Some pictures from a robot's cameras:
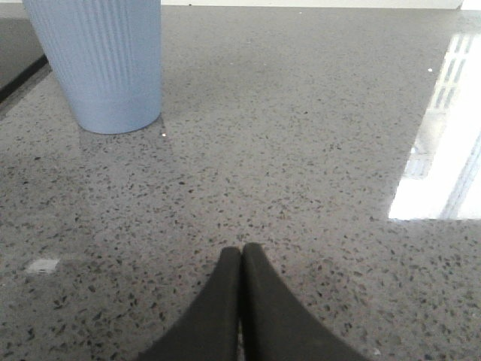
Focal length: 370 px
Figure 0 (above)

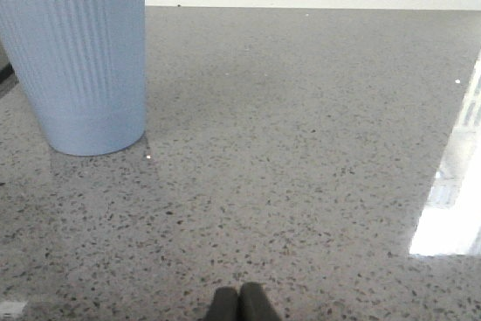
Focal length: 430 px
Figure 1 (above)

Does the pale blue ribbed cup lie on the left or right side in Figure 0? Left.
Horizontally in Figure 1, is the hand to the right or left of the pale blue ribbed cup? Right.
